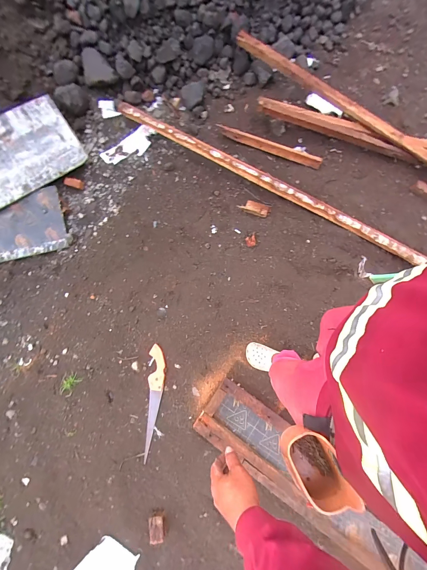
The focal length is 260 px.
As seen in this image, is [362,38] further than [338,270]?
Yes

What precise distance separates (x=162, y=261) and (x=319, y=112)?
1.189m

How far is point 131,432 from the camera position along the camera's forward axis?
3.743 feet

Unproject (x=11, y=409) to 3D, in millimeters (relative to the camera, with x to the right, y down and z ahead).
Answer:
(-919, 567, 1180)

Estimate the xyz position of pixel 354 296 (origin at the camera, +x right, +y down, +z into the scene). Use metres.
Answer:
(0.666, 0.054, 1.226)

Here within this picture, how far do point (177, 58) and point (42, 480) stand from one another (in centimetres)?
221.3

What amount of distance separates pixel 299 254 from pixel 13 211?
1.491 m

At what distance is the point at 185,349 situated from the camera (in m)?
1.251

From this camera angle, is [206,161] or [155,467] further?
[206,161]

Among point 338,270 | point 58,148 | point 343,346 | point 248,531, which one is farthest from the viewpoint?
point 58,148

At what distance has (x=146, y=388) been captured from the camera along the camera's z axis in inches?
47.64

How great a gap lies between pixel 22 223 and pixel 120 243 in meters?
0.528

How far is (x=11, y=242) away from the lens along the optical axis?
1384mm

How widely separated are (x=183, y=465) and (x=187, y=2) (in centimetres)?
224.1

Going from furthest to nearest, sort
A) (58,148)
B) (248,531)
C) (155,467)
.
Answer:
(58,148) → (155,467) → (248,531)

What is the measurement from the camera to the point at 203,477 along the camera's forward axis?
1.104 m

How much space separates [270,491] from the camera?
1.059m

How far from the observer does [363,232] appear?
4.096 ft

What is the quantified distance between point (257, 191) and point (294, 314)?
696 mm

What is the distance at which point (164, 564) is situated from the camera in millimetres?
1008

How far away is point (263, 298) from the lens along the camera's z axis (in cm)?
128.6

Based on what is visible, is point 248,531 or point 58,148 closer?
point 248,531

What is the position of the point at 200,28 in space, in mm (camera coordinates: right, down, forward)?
(-70, -1406, 1423)
